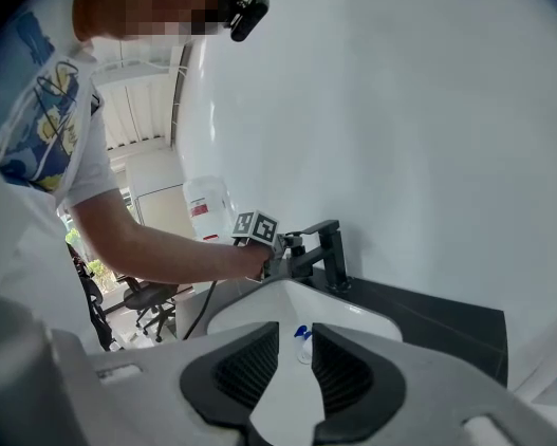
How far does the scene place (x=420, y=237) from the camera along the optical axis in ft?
0.829

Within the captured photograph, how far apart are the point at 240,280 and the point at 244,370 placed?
0.553m

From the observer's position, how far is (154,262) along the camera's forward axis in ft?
0.732

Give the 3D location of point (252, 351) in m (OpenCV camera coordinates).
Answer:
(-0.015, 0.065, 0.067)

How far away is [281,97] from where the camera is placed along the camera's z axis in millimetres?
453

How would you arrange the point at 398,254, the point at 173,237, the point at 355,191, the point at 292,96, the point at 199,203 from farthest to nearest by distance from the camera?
the point at 199,203 → the point at 292,96 → the point at 355,191 → the point at 398,254 → the point at 173,237

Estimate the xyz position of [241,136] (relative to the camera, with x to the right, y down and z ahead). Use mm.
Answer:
(-174, -398, 701)

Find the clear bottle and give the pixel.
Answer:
[301, 345]

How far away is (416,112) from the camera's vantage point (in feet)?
0.671

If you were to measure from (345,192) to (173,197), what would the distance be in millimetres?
2990

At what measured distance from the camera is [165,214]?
2.505m

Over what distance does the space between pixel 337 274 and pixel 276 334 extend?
32.8cm

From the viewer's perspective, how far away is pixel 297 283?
47.3 centimetres

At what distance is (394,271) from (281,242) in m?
0.285

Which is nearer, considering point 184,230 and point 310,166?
point 310,166

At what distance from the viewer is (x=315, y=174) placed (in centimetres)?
44.2

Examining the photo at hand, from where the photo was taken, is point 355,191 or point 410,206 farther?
point 355,191

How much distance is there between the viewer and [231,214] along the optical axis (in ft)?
3.464
